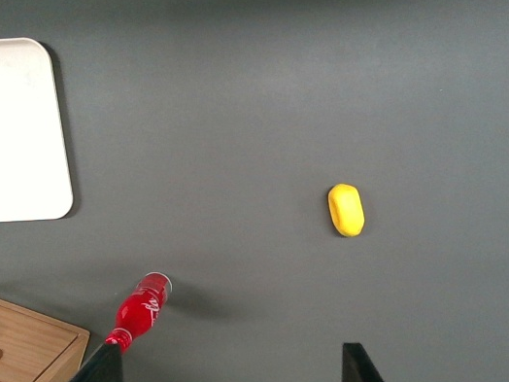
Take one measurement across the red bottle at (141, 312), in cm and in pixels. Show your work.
True span ≈ 4.9 cm
Endpoints: (124, 302), (155, 321)
Apparent span = √((155 − 124)² + (321 − 302)²) = 36 px
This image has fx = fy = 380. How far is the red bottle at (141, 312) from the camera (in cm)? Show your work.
Depth = focal length × true span / apparent span = 380 × 4.9 / 36 = 51.7 cm
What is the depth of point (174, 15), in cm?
53.4
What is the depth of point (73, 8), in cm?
53.3
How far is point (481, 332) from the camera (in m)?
0.64
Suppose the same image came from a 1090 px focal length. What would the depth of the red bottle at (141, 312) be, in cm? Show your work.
Depth = focal length × true span / apparent span = 1090 × 4.9 / 36 = 148.4 cm
